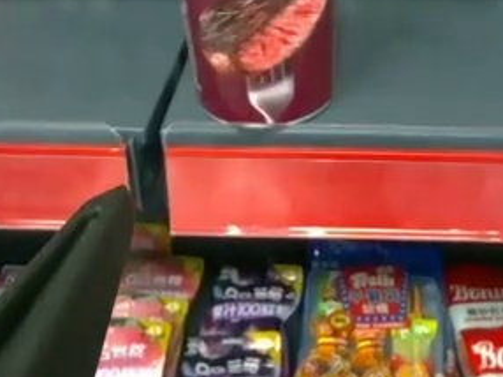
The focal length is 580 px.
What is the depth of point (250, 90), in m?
0.243
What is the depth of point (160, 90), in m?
0.281
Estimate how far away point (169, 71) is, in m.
0.294
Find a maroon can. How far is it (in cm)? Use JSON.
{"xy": [252, 14], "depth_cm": 22.1}
